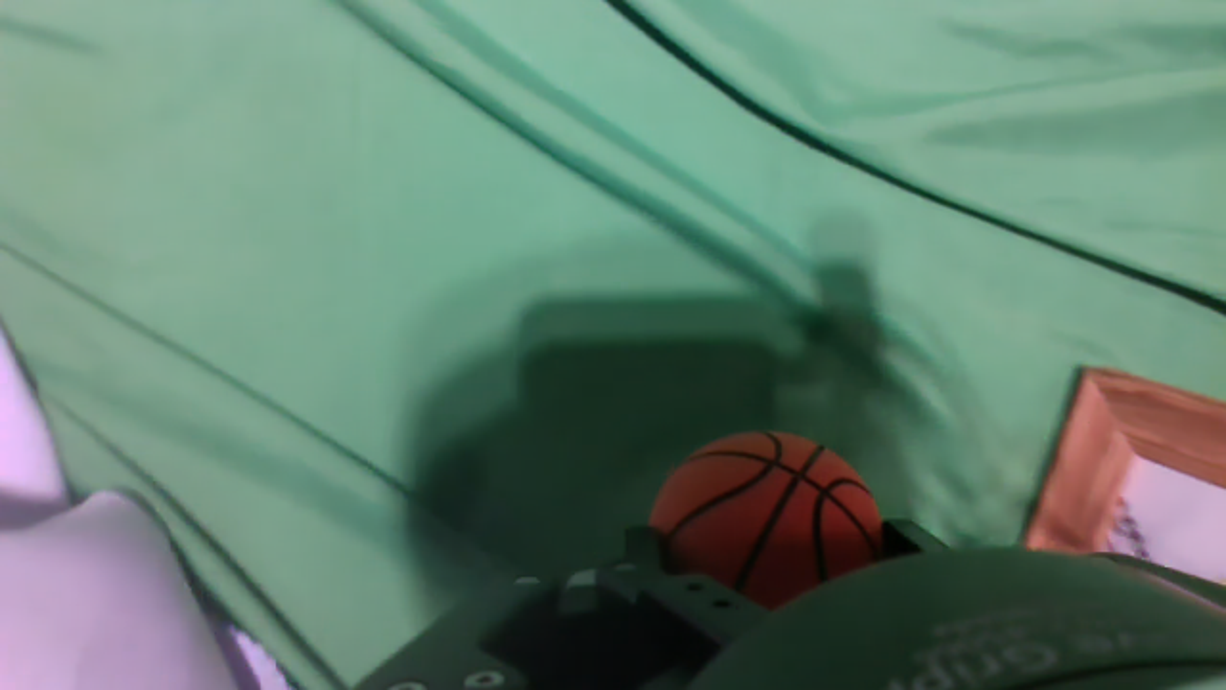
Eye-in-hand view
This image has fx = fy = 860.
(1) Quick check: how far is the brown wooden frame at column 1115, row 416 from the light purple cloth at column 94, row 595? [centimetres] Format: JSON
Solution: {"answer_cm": 38.9}
